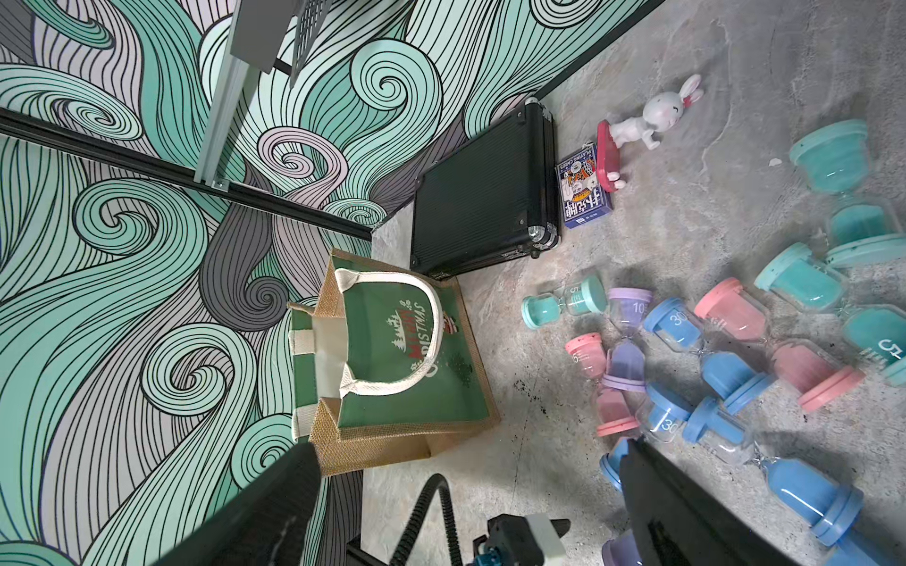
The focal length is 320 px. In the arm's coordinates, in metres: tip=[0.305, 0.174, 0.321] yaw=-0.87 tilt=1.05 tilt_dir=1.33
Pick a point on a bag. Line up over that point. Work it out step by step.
Bag: at (360, 421)
Spot straight below the gripper: (696, 415)
Gap right in the picture ≈ -0.279 m
Gap up in the picture ≈ -0.013 m
Picture right, in the arm's axes = (cos(yaw), sin(yaw)) = (cos(-0.87), sin(-0.87)) = (0.645, -0.764)
Picture up, in the arm's axes = (-sin(yaw), cos(yaw)) = (0.764, 0.645)
Move = gap right × picture right + gap up × picture up = -0.279 × (0.645, -0.764) + (-0.013) × (0.764, 0.645) = (-0.190, 0.205) m
New position = tip + move = (0.305, 0.174) + (-0.190, 0.205) = (0.115, 0.379) m
Distance to move = √((-0.190)² + 0.205²) = 0.280 m
Lined up already (within 0.02 m)? 0.280 ≥ 0.02, so no
